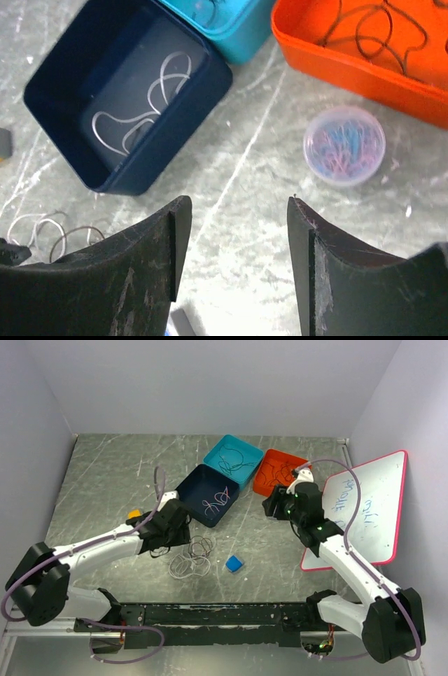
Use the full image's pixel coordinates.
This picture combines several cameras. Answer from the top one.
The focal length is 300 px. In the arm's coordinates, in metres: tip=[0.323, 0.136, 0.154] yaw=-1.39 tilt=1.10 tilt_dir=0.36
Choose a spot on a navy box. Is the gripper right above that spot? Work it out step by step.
Navy box: pixel (172, 132)
Spot straight below the gripper: (296, 216)
Error right in the image ≈ -0.116 m
Error up in the image ≈ 0.082 m
Image right, in the arm's axes = (cos(yaw), sin(yaw)) = (cos(-1.39), sin(-1.39)) = (0.180, -0.984)
Image up, in the arm's axes = (-sin(yaw), cos(yaw)) = (0.984, 0.180)
Move = error right × image right + error up × image up = -0.116 × (0.180, -0.984) + 0.082 × (0.984, 0.180) = (0.060, 0.129) m
New position = tip + move = (0.323, 0.136) + (0.060, 0.129) = (0.383, 0.265) m
Length of the move = √(0.060² + 0.129²) = 0.142 m
Lined up (within 0.02 m)? 0.142 ≥ 0.02, so no
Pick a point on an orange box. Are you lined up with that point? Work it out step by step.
Orange box: pixel (381, 84)
Spot straight below the gripper: (296, 216)
Error right in the image ≈ 0.078 m
Error up in the image ≈ 0.099 m
Image right, in the arm's axes = (cos(yaw), sin(yaw)) = (cos(-1.39), sin(-1.39)) = (0.180, -0.984)
Image up, in the arm's axes = (-sin(yaw), cos(yaw)) = (0.984, 0.180)
Move = error right × image right + error up × image up = 0.078 × (0.180, -0.984) + 0.099 × (0.984, 0.180) = (0.111, -0.059) m
New position = tip + move = (0.323, 0.136) + (0.111, -0.059) = (0.434, 0.077) m
Length of the move = √(0.111² + (-0.059)²) = 0.126 m
Lined up (within 0.02 m)? 0.126 ≥ 0.02, so no
